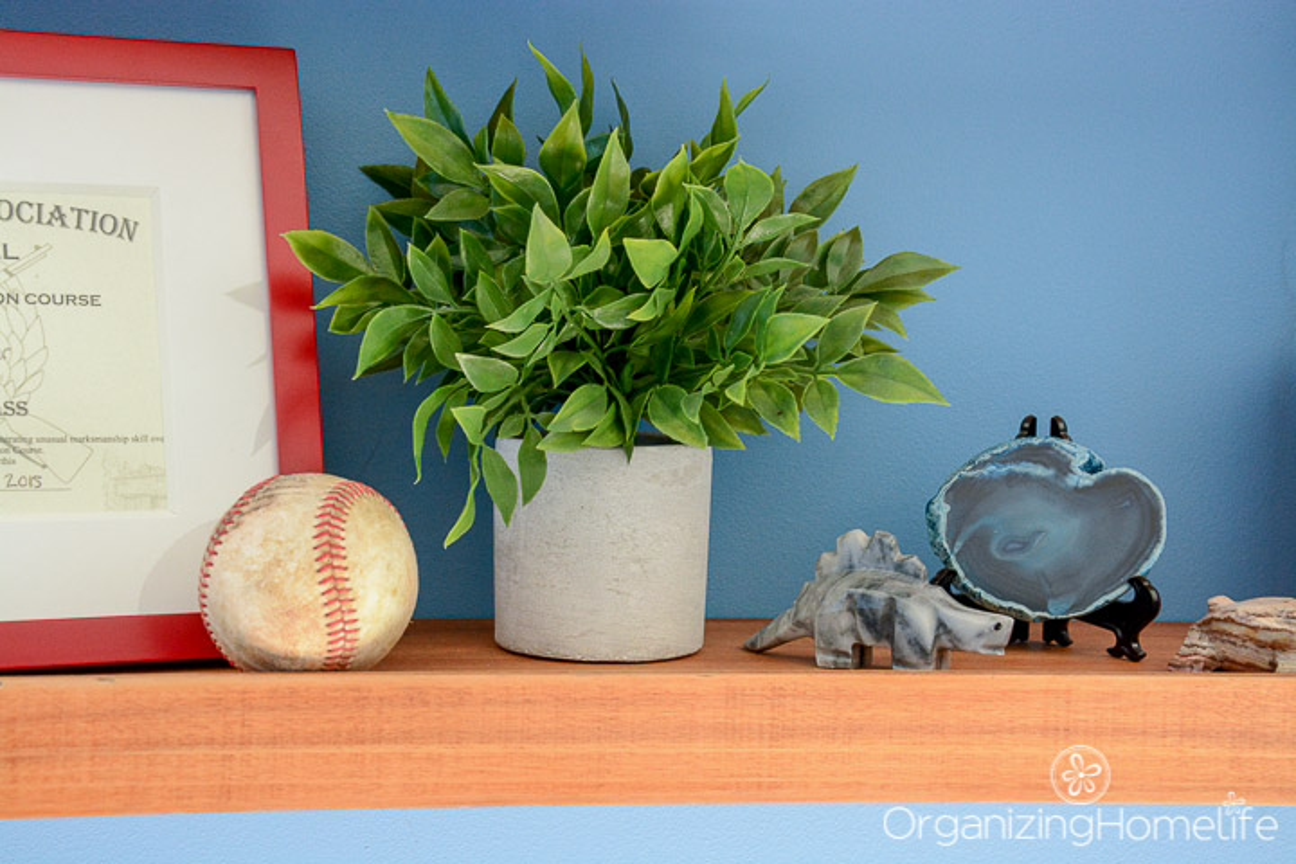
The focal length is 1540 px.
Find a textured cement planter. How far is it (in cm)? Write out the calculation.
Position in the image: (607, 557)
Endpoints: (515, 650), (710, 450)
Span in pixels = √((710 − 515)² + (650 − 450)²) = 279 px
Physical span ≈ 9.9 cm
Depth = focal length × physical span ÷ span in pixels = 1540 × 9.9 ÷ 279 = 54.6 cm
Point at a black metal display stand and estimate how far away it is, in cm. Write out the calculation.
Position in the image: (1100, 616)
Endpoints: (1017, 432), (1136, 661)
Span in pixels = √((1136 − 1017)² + (661 − 432)²) = 258 px
Physical span ≈ 9.6 cm
Depth = focal length × physical span ÷ span in pixels = 1540 × 9.6 ÷ 258 = 57.3 cm
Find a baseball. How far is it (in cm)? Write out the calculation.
Position in the image: (308, 576)
Endpoints: (198, 602), (413, 551)
Span in pixels = √((413 − 198)² + (602 − 551)²) = 221 px
Physical span ≈ 7.3 cm
Depth = focal length × physical span ÷ span in pixels = 1540 × 7.3 ÷ 221 = 50.9 cm
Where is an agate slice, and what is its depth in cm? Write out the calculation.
Position in the image: (1046, 528)
Endpoints: (927, 526), (1163, 531)
Span in pixels = √((1163 − 927)² + (531 − 526)²) = 236 px
Physical span ≈ 8.8 cm
Depth = focal length × physical span ÷ span in pixels = 1540 × 8.8 ÷ 236 = 57.4 cm
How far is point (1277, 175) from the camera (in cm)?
67.0
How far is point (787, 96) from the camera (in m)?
0.650
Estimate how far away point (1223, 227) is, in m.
0.669
